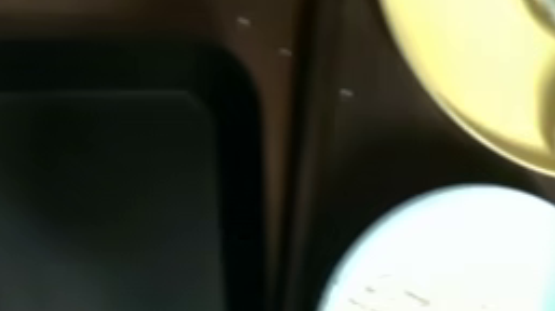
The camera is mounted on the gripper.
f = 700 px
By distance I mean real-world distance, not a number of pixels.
Q1. What is the distance between point (396, 277) and point (456, 303), measured point to point? Answer in a sentence.
A1. The direct distance between point (396, 277) and point (456, 303) works out to 3.0 cm.

Q2. What distance is point (318, 20) from the camera at? Tell me briefly.
A2. The distance from the camera to point (318, 20) is 28.4 cm.

Q3. I want the depth gap: how far behind point (78, 46) is point (396, 277)? Tell me briefly.
A3. The extra depth of point (396, 277) over point (78, 46) is 3.8 cm.

Q4. Please compute the straight-line distance between point (385, 262) and point (117, 14). Tell me briefly.
A4. Going straight from point (385, 262) to point (117, 14) covers 13.8 cm.

Q5. What's the depth to point (117, 14)? Tell me briefly.
A5. The depth of point (117, 14) is 26.9 cm.

Q6. What's the length of the vector from point (78, 46) to point (448, 35)? Answer in a sentence.
A6. The direct distance between point (78, 46) and point (448, 35) works out to 14.7 cm.

Q7. Give the depth of point (385, 262) relative to the camera. Tell me briefly.
A7. The image puts point (385, 262) at a depth of 27.0 cm.

Q8. camera to point (456, 303) distance pls
Tell me briefly.
A8. The camera sees point (456, 303) at a depth of 28.2 cm.

